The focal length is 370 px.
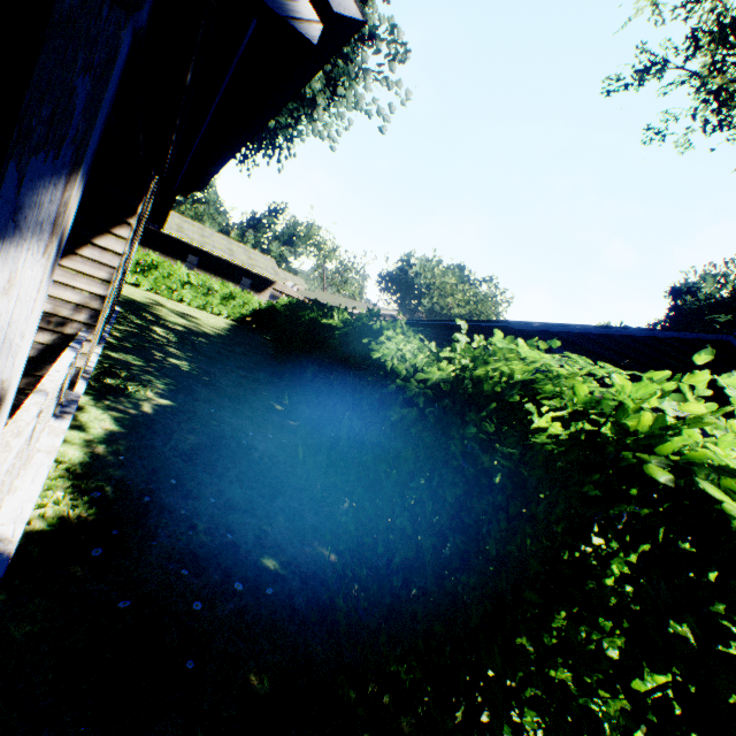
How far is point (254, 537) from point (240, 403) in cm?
520

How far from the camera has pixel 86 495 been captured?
3.90 m

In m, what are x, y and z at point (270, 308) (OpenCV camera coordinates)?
(-7.32, -4.46, 27.73)

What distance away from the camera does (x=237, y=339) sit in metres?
19.1

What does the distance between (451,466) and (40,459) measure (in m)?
4.24

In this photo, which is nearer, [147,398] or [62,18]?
[62,18]

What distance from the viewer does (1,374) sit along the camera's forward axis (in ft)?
4.60

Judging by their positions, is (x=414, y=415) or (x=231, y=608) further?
(x=231, y=608)

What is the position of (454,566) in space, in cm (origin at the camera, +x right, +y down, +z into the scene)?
(68, 155, 287)

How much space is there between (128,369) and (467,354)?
7.90 meters

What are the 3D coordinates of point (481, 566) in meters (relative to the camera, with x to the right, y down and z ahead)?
(0.72, 1.27, 2.35)

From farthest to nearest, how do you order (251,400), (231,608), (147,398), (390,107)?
1. (390,107)
2. (251,400)
3. (147,398)
4. (231,608)

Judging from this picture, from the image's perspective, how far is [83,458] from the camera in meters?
4.51

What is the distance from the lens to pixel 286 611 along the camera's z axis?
3.50 meters

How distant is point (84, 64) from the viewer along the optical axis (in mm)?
1286

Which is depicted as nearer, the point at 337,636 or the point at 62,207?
the point at 62,207

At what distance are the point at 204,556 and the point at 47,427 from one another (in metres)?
2.57

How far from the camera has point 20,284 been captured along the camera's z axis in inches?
53.5

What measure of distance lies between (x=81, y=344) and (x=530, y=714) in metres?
6.16

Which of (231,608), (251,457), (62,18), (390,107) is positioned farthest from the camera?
(390,107)

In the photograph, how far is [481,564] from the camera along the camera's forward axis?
2.37m

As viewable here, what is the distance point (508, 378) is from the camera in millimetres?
2365

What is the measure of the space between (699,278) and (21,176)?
78.6 meters
